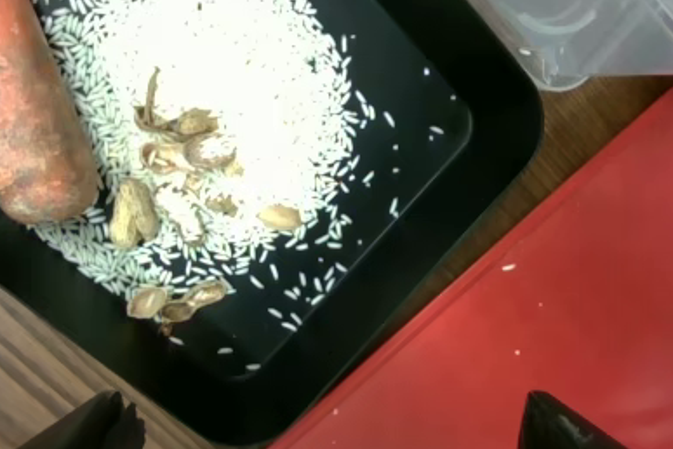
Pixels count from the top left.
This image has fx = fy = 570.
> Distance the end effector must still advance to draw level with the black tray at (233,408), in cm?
Approximately 10.7 centimetres
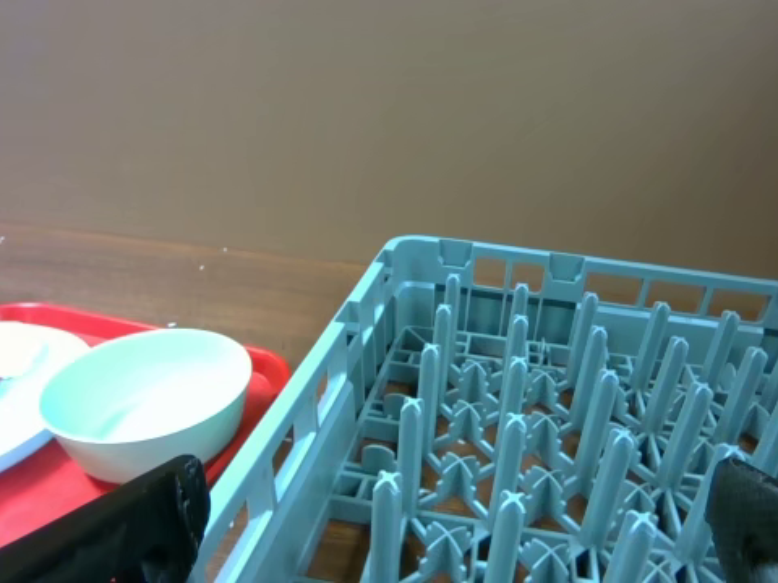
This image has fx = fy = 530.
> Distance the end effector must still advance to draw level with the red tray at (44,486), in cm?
Approximately 15.8 centimetres
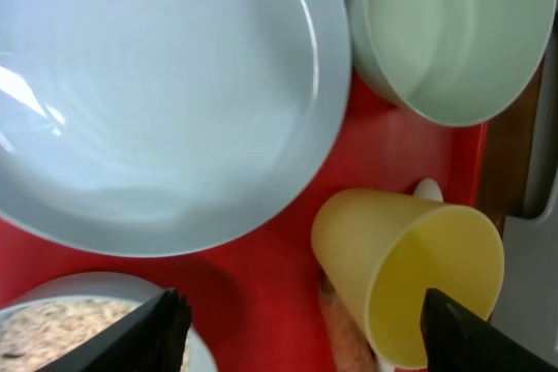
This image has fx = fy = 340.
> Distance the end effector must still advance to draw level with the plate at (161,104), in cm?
Approximately 9.7 centimetres
